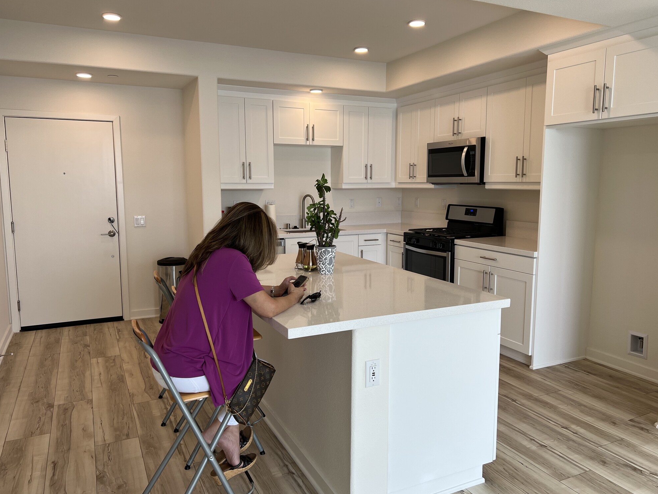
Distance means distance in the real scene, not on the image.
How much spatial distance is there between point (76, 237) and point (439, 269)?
3.43m

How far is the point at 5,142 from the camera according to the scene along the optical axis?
14.2 ft

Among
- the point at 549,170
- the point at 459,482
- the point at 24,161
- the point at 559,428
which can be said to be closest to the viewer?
the point at 459,482

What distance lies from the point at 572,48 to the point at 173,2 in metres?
2.65

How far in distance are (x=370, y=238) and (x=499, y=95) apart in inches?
74.8

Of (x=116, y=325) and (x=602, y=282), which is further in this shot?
(x=116, y=325)

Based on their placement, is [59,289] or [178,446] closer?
[178,446]

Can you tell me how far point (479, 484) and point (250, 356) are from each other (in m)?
1.22

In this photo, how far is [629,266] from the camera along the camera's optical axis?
3.57 metres

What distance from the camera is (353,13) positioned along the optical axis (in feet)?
11.3

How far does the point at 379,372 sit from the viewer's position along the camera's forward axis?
1892mm

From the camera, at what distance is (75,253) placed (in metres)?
4.67

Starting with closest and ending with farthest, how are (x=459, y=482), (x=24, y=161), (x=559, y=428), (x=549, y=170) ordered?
(x=459, y=482) < (x=559, y=428) < (x=549, y=170) < (x=24, y=161)

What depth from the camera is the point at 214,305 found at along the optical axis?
1825mm

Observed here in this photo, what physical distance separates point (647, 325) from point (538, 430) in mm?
1383

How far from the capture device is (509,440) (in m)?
2.62

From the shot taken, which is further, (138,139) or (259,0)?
(138,139)

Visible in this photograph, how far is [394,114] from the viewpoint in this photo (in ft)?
17.7

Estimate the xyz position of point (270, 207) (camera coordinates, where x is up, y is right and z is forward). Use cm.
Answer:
(41, -60, 504)

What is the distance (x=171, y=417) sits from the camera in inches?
114

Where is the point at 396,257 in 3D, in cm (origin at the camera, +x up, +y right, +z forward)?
(-12, 71, 516)

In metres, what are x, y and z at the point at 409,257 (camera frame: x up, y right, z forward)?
(-0.10, 0.79, 4.80)

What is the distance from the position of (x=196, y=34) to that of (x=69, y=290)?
268 cm
